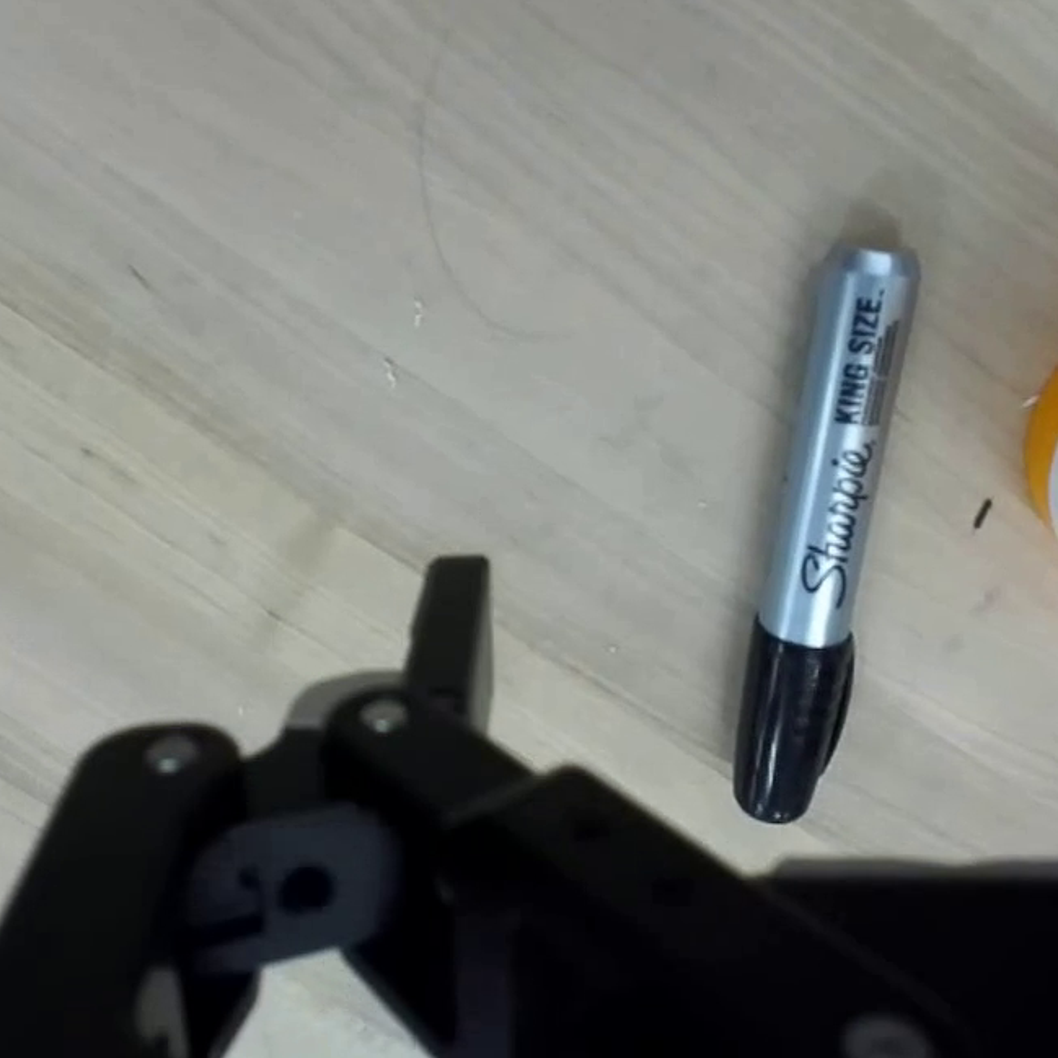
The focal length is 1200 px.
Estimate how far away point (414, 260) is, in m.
0.270
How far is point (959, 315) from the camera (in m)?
0.267
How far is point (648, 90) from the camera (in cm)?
25.5
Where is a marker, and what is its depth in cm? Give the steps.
Location: (799, 665)
Edge pixels: (778, 526), (868, 541)
Size in the image = sqrt((868 - 778)**2 + (541 - 526)**2) = 91 px
Real size ~ 2.0 cm
Distance = focal length * real size / size in the image = 1200 * 2.0 / 91 = 26.4 cm
